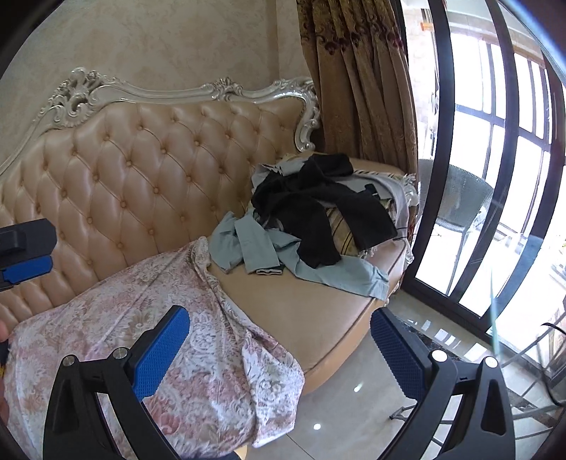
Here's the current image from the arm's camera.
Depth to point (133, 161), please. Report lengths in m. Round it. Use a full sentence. From the lens, point (133, 161) is about 0.59 metres away.
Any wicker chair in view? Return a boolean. True
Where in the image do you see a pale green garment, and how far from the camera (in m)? (255, 248), 0.64 metres
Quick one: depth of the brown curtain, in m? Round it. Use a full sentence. Along the camera's viewing axis, the brown curtain is 0.68 metres out.
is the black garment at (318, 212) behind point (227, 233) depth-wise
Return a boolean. False
